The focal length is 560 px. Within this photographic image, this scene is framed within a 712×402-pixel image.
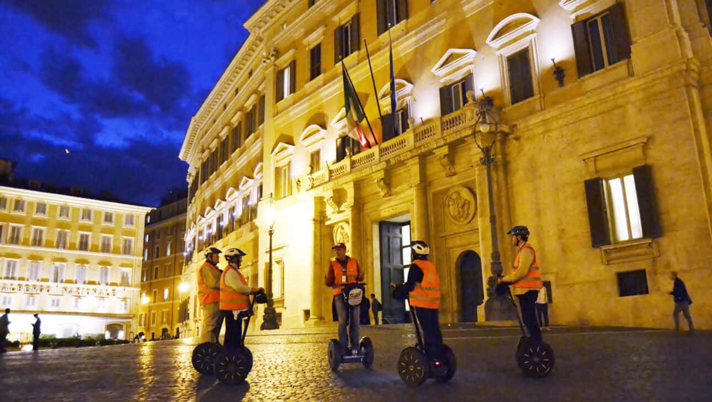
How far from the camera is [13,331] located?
50.5m

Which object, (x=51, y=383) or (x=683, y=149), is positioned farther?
(x=683, y=149)

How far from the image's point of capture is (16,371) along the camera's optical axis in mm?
9227

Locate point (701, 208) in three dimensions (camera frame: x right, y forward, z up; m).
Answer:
(7.87, 12.77, -0.17)

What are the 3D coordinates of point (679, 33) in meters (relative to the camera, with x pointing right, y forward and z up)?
(7.80, 13.55, 4.05)

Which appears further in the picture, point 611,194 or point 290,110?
point 290,110

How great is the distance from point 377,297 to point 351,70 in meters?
9.65

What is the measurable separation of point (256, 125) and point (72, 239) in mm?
34479

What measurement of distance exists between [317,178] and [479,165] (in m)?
8.43

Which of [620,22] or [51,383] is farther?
[620,22]

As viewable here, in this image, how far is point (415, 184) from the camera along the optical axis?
1936 centimetres

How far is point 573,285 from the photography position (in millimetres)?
14930

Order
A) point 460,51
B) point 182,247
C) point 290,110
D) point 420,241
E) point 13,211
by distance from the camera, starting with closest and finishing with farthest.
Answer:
point 420,241
point 460,51
point 290,110
point 13,211
point 182,247

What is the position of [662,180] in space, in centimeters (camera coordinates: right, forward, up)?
(734, 1346, 48)

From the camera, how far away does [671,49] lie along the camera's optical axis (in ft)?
44.3

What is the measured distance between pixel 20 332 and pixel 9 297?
139 inches

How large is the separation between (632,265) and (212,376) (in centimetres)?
1083

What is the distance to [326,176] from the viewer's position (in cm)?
2320

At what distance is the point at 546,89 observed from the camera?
16.5 meters

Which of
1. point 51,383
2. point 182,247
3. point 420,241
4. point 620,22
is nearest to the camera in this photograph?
point 420,241

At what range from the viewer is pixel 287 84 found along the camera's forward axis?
2900cm

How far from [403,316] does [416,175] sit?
6.03m

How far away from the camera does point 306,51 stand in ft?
90.7
